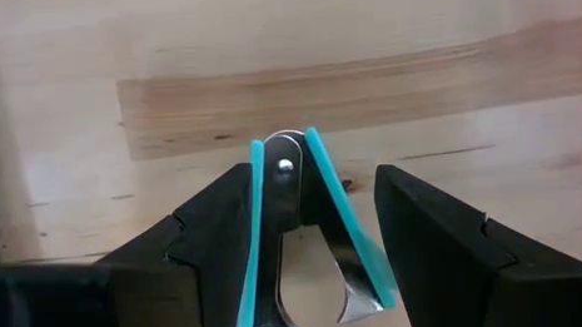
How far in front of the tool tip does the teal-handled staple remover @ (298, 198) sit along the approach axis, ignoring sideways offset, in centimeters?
Approx. 0.8 centimeters.
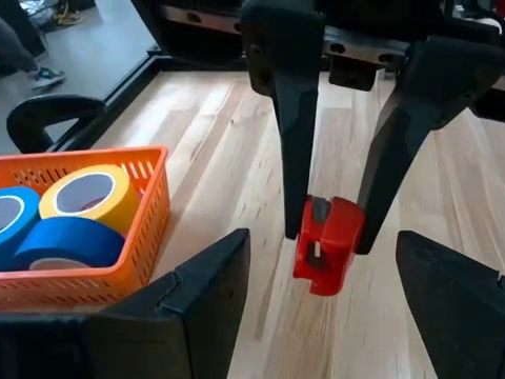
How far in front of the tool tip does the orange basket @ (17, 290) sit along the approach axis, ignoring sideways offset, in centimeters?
Approx. 6.9 centimeters.
